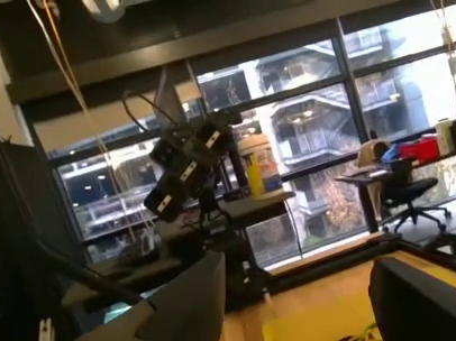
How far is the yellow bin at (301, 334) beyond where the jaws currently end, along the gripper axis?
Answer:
About 30.0 centimeters, forward only.
